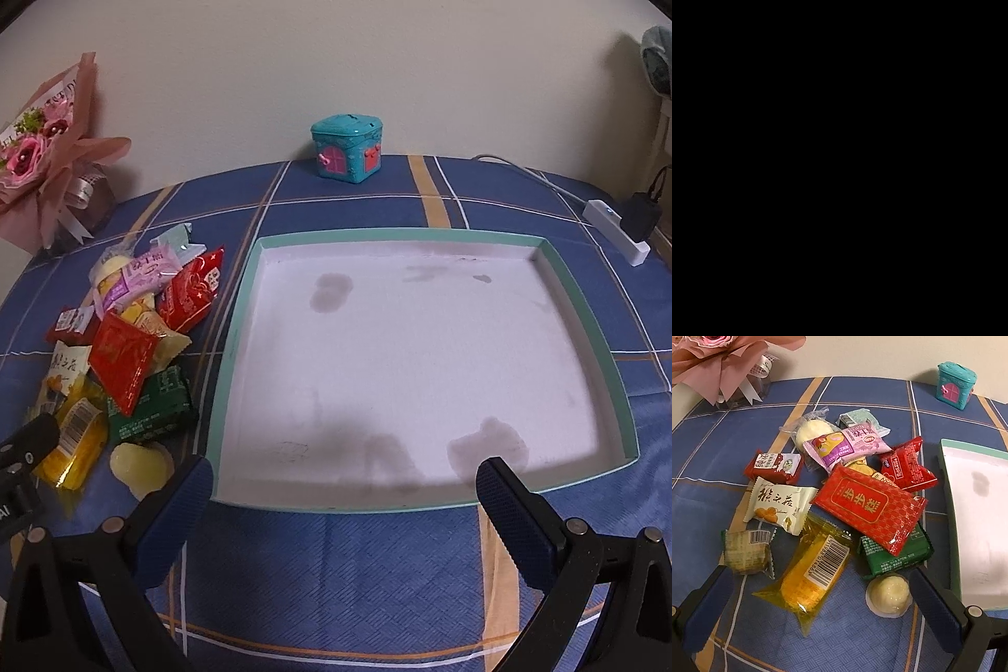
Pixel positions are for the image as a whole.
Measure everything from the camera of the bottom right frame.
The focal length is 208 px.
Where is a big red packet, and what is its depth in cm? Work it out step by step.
Position in the image: (870, 506)
Opposite edges: (854, 529), (882, 481)
Size in pixels = √((882 - 854)² + (529 - 481)²) = 56 px
Physical size ≈ 5.5 cm
Depth = focal length × physical size / size in pixels = 208 × 5.5 / 56 = 20.4 cm
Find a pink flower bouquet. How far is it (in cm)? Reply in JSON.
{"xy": [719, 344], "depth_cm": 24.7}
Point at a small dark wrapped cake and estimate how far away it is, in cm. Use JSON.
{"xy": [748, 552], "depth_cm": 21.4}
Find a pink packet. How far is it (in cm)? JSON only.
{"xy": [846, 443], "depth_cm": 24.4}
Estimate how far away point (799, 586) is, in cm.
17.0
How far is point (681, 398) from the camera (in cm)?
53.5
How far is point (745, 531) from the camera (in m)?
0.230
